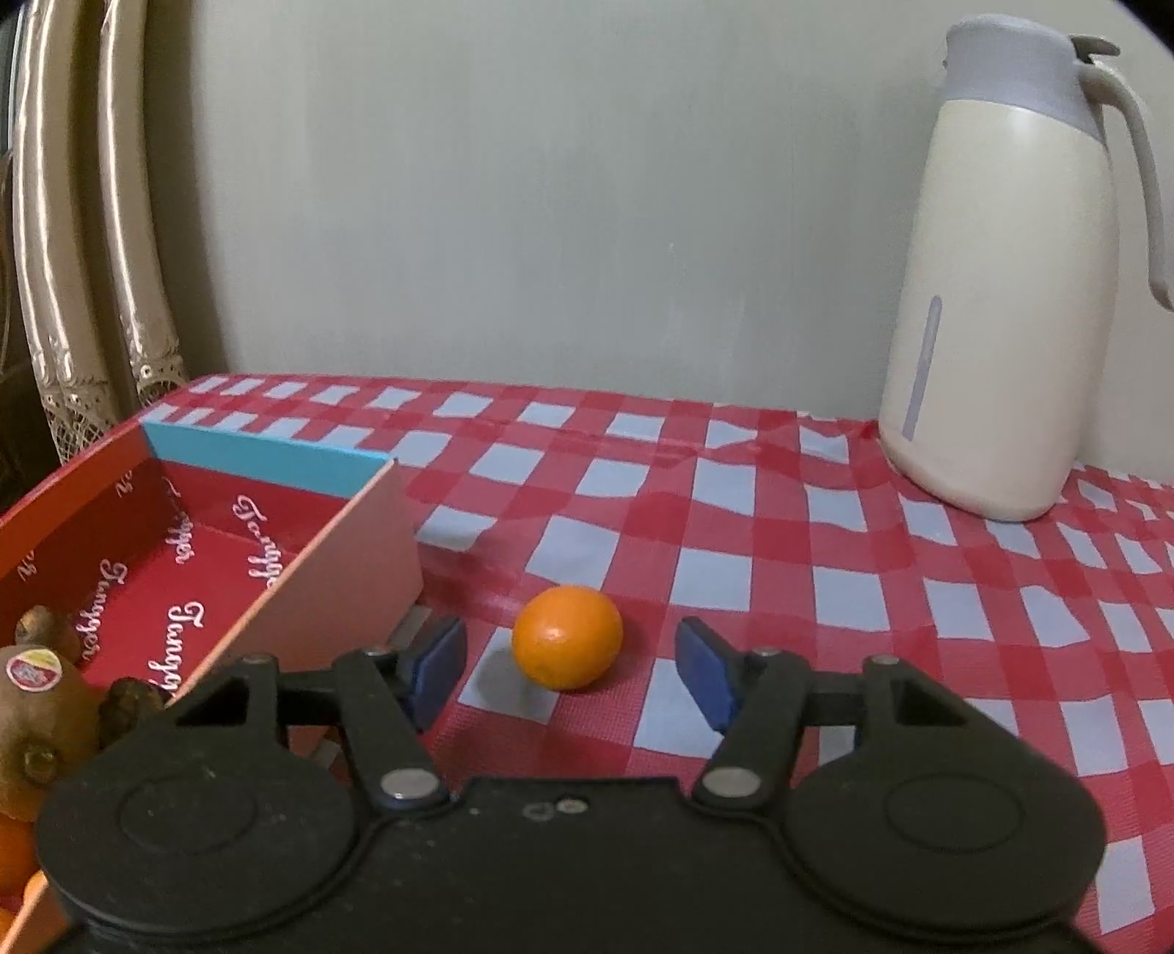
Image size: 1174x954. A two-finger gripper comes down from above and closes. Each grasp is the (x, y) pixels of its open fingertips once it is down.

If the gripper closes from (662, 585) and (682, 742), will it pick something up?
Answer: No

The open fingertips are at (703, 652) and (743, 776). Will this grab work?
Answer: No

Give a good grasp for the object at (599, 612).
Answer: [[467, 675], [670, 651]]

